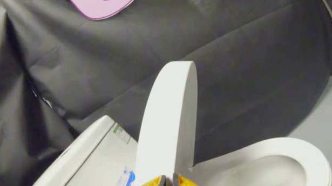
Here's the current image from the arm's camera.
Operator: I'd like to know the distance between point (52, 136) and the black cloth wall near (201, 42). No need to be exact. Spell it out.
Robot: sixty-nine centimetres
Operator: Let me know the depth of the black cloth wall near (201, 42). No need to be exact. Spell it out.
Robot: sixty-two centimetres
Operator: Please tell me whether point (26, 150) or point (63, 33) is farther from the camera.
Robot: point (63, 33)
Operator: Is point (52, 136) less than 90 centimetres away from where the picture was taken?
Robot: yep
